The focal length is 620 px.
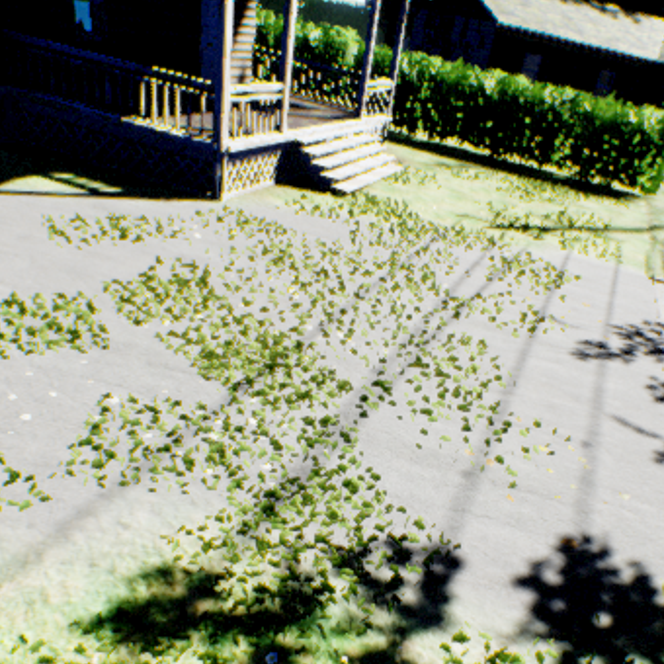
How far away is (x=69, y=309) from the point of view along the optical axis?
811 centimetres

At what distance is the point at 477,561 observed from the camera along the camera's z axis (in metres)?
5.00

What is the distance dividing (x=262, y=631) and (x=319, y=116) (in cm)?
1736

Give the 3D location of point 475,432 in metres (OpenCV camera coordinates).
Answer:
(1.63, 1.15, 6.88)

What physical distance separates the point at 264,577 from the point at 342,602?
630 millimetres

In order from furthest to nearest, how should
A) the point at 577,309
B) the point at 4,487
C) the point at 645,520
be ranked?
1. the point at 577,309
2. the point at 645,520
3. the point at 4,487

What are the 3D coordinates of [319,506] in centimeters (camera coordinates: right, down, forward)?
(-11, 156, 541)

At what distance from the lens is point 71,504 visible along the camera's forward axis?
16.7ft

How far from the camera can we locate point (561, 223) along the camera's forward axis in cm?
1691

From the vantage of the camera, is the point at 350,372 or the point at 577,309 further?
the point at 577,309

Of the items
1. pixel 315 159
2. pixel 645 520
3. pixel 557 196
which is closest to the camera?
pixel 645 520

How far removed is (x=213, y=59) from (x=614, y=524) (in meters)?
19.3

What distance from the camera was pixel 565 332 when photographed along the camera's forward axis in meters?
10.0

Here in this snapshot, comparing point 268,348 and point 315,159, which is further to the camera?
point 315,159

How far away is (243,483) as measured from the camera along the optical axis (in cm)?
548

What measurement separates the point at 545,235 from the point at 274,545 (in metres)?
12.9

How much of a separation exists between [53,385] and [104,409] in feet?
2.32

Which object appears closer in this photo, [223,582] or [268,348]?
[223,582]

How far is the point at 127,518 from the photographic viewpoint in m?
5.01

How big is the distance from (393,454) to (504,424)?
5.30ft

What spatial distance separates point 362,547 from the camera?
5000 millimetres

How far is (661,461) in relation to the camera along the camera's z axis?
22.4ft

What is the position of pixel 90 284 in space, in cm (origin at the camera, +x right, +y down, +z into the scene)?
(-319, -57, 898)
